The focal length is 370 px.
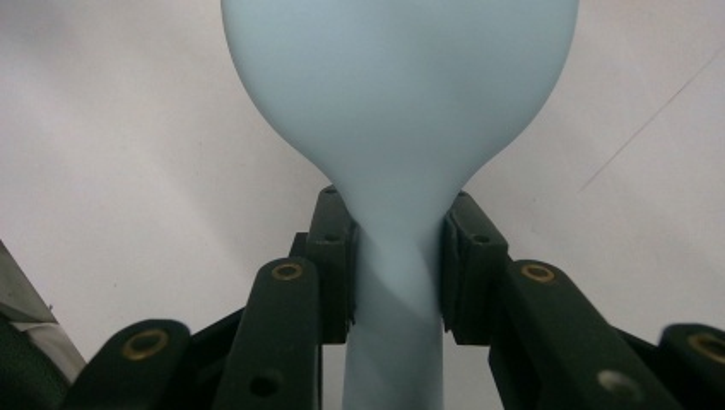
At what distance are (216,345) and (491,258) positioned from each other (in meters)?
0.05

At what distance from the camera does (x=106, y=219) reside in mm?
172

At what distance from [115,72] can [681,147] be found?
0.27m

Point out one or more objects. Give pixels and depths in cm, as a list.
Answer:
- brush [397, 94]: 6.5 cm

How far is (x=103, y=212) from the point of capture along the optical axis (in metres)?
0.17

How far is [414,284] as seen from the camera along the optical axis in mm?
87

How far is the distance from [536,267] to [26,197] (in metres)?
0.22

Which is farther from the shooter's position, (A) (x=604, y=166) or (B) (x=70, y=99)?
(B) (x=70, y=99)

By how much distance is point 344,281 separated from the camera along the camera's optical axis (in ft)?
0.25

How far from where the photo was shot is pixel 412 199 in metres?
0.08

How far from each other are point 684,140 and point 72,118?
0.948 feet

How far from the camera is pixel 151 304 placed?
16.3cm

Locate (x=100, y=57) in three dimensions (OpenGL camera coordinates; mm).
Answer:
(-134, 76, -189)

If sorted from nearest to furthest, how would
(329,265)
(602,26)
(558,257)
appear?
(329,265) < (558,257) < (602,26)

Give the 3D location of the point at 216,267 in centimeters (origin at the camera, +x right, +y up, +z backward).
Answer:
(-6.5, -2.8, -16.5)

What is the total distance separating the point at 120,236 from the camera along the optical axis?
17.0 centimetres

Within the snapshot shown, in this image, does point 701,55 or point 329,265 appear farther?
point 701,55

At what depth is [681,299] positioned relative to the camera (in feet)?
0.50
